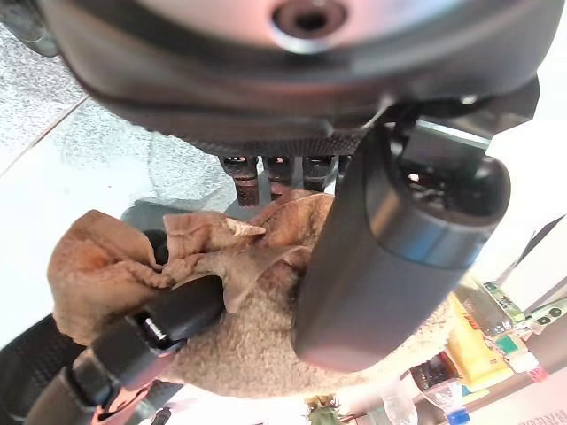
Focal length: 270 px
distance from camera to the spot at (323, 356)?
9.7 centimeters
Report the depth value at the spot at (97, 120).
53.5 centimeters
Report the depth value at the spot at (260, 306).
10.2 centimeters
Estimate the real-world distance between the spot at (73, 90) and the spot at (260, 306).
63.1 centimeters
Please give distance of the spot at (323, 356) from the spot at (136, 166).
66.0 centimeters
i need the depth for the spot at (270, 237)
11.9 centimeters
